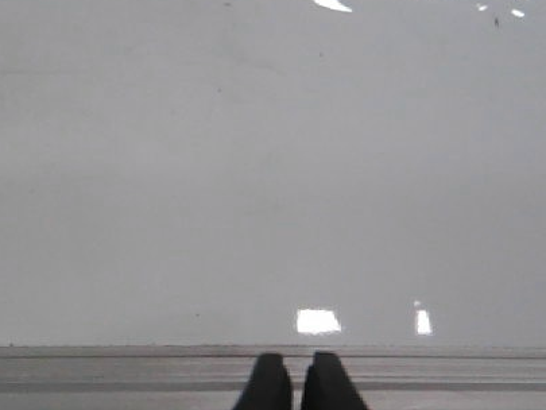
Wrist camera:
> Find the distance between pixel (495,161) and the camera. In metres, please. Digits only.
0.185
> Find the distance between pixel (472,14) and the camera. In metres, please. Digits only.
0.190
> Find the distance between pixel (380,196) and the camera. In metres, please. Digits only.
0.182
> Find the distance between pixel (398,144) and the camera. In metres, please. Digits only.
0.184
> Find the distance between pixel (122,279) and the camera. In metres, please. Digits only.
0.175
> Find the distance between pixel (426,351) and the camera. In metres, please. Digits only.
0.174
> From the camera, how far is pixel (383,309)? In metres, please. Digits only.
0.178
